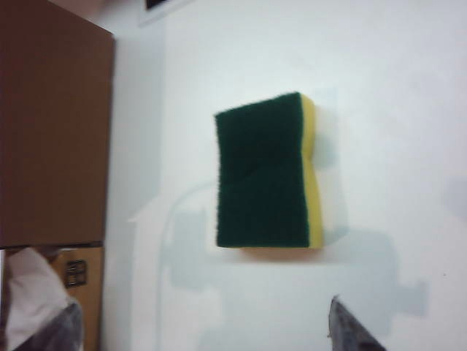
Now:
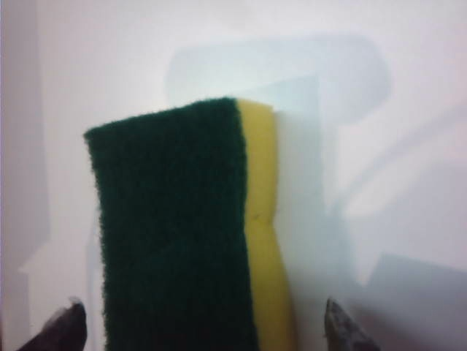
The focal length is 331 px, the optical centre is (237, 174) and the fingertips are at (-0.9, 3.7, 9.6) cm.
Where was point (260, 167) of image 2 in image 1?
[308, 127]
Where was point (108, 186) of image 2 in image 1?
[225, 141]
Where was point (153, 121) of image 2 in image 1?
[255, 106]
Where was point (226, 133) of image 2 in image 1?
[295, 108]
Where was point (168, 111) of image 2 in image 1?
[264, 100]
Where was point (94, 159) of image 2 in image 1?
[218, 128]
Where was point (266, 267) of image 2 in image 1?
[309, 182]
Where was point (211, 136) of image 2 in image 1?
[287, 110]
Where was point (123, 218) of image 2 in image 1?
[233, 157]
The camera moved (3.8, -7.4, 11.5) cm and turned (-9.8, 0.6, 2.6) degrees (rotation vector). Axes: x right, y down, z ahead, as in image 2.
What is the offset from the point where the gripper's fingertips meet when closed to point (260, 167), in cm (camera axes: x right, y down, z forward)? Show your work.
Same point in image 1: (308, 127)
Lens distortion: small
Without the rotation = (308, 127) rotated by (9.8, -0.6, -2.6) degrees = (304, 64)
Parallax in y = 64 - 167 = -103 px
Pixels from centre = 64 - 174 = -110 px
Depth = (focal length * move down - pixels from centre * move ahead) / parallax = (331 * (-7.4) - (-110) * 11.5) / (-103) = (-2449.4 - (-1265)) / (-103) = -1184.4 / (-103) = 11.5 cm
Right of the camera = (x - centre x) * depth / focal length = (260 - 237) * 11.5 / 331 = 0.8 cm
Down from the camera = (y - centre y) * depth / focal length = (167 - 174) * 11.5 / 331 = -0.2 cm
From the fingertips = (right, down, depth) - fingertips = (0.8, -0.2, 11.5) - (-0.9, 3.7, 9.6) = (1.7, -3.9, 1.9) cm
Between the fingers? no
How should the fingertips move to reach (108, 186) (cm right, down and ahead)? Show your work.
Same point in image 1: (225, 141)
Lens distortion: small
Without the rotation = (225, 141) rotated by (9.8, -0.6, -2.6) degrees = (218, 83)
Parallax in x = 218 - 108 = 110 px
Pixels from centre = 218 - 237 = -19 px
Depth = (focal length * move right - pixels from centre * move ahead) / parallax = (331 * 3.8 - (-19) * 11.5) / 110 = (1257.8 - (-218.5)) / 110 = 1476.3 / 110 = 13.4 cm
Right of the camera = (x - centre x) * depth / focal length = (108 - 237) * 13.4 / 331 = -5.2 cm
Down from the camera = (y - centre y) * depth / focal length = (186 - 174) * 13.4 / 331 = 0.5 cm
From the fingertips = (right, down, depth) - fingertips = (-5.2, 0.5, 13.4) - (-0.9, 3.7, 9.6) = (-4.3, -3.2, 3.8) cm
Between the fingers? no
